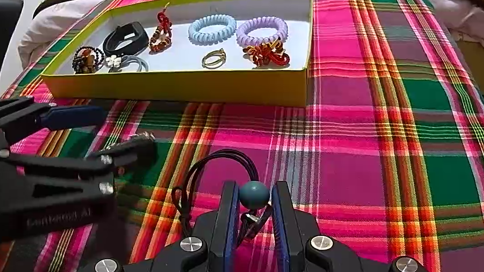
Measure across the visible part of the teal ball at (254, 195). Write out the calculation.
Physical span ≈ 1.2 cm
Edge pixels: (254, 181), (254, 209)
Span in pixels = 209 − 181 = 28 px
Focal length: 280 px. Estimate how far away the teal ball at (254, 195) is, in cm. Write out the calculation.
Depth = focal length × physical span / span in pixels = 280 × 1.2 / 28 = 12.0 cm
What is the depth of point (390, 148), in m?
0.163
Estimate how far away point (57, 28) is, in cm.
59.5
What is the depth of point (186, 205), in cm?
15.4
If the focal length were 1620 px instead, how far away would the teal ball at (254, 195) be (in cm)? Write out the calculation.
Depth = focal length × physical span / span in pixels = 1620 × 1.2 / 28 = 69.4 cm
